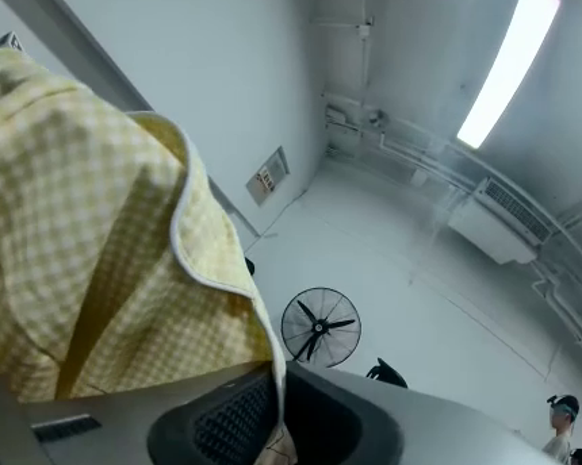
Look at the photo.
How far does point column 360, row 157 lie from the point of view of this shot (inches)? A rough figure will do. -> About 107 inches.
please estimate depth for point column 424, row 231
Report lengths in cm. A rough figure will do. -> Looks like 235 centimeters.
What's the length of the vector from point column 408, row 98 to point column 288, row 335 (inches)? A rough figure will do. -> Around 107 inches, point to point.
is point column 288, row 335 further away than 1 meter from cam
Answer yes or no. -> Yes.
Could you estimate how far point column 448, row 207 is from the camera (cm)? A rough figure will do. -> Depth: 229 centimeters.
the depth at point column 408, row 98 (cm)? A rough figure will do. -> Maybe 175 centimeters.
